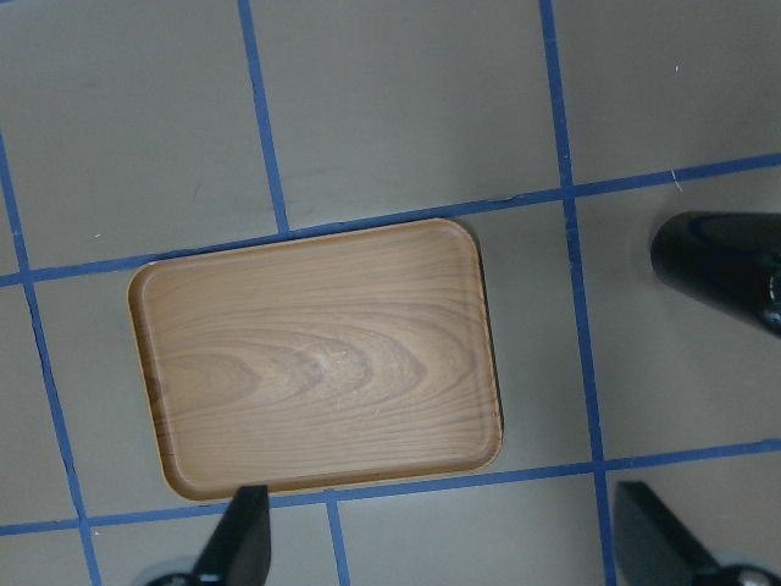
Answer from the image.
Prompt: In this picture, the tray at column 326, row 360 is left of the gripper or right? Tell me briefly.
Response: I'm going with left.

Prompt: What depth does the camera see the tray at column 326, row 360 at? Tell me briefly.
Response: 50.0 centimeters, roughly.

